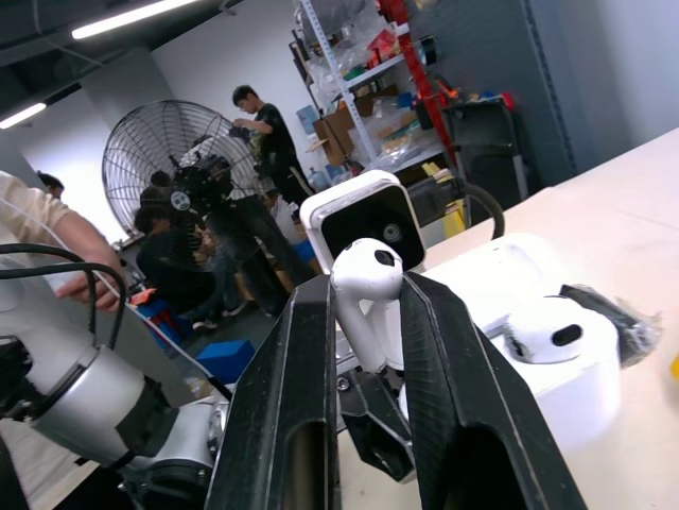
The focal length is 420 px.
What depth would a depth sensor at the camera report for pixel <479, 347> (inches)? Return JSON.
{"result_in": 2.7}

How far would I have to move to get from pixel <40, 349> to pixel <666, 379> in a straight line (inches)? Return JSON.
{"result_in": 16.0}

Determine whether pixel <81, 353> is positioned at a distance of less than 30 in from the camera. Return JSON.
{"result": true}

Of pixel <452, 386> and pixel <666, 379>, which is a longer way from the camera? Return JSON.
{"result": "pixel <666, 379>"}

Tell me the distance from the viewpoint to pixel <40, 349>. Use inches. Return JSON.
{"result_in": 9.8}

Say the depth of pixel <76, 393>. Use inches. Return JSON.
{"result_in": 10.1}

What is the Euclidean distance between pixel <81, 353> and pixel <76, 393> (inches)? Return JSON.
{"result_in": 1.0}

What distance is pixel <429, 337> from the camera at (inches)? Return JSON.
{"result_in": 2.9}

